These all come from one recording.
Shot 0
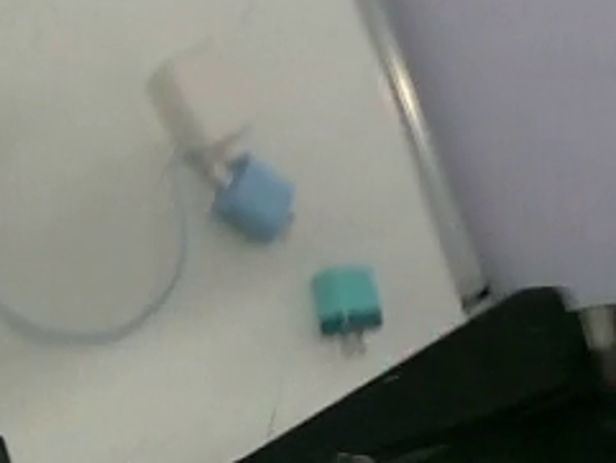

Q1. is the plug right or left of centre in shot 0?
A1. Left.

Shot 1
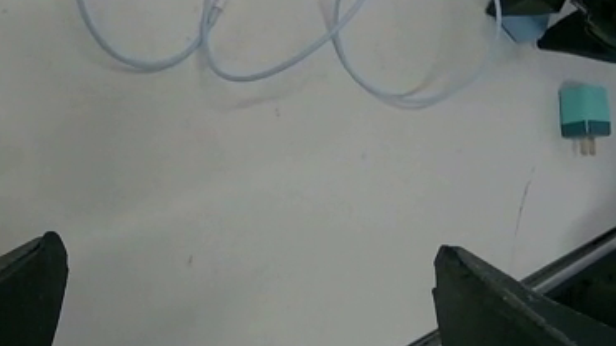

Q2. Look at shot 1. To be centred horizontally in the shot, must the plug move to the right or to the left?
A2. Left.

